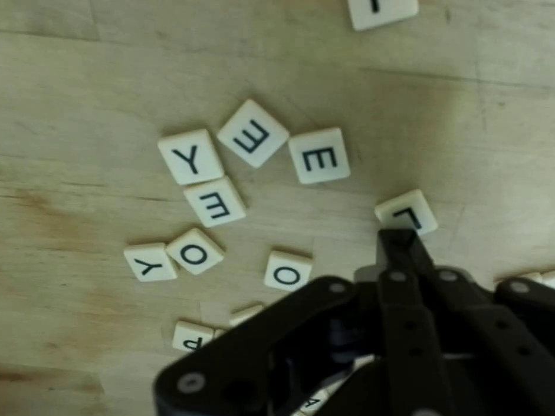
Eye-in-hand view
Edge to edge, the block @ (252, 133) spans 19 millimetres.
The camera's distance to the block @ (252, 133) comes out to 149 millimetres.
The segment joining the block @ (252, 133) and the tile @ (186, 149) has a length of 25 millimetres.
